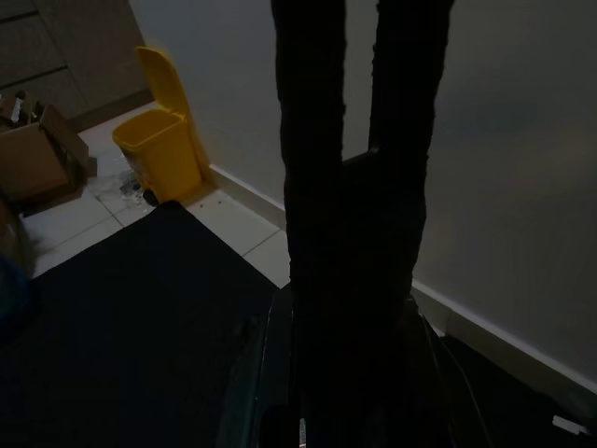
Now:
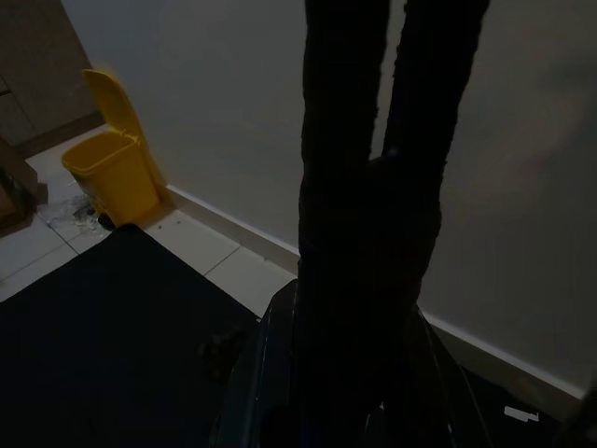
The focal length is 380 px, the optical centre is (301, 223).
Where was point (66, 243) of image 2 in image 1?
[113, 215]
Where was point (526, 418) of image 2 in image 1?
[577, 430]
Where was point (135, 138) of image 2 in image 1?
[182, 117]
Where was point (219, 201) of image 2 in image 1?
[261, 183]
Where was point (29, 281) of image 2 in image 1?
[78, 250]
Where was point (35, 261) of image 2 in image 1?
[84, 231]
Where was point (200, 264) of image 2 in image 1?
[239, 245]
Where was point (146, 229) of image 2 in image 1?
[188, 206]
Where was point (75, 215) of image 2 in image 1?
[121, 189]
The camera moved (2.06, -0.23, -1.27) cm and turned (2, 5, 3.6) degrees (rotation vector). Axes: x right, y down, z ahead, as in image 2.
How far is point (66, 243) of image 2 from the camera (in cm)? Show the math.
Same point in image 1: (113, 215)
Lens distortion: small
Without the rotation = (113, 215) rotated by (-2, -5, -3.6) degrees = (70, 242)
Parallax in x = 70 - 66 = 4 px, too small to triangulate
Depth by eye: about 119.0 cm
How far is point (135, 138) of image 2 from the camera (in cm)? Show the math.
Same point in image 1: (182, 117)
Lens distortion: small
Without the rotation = (182, 117) rotated by (-2, -5, -3.6) degrees = (139, 137)
Parallax in x = 139 - 135 = 4 px, too small to triangulate
Depth by eye: about 116.9 cm
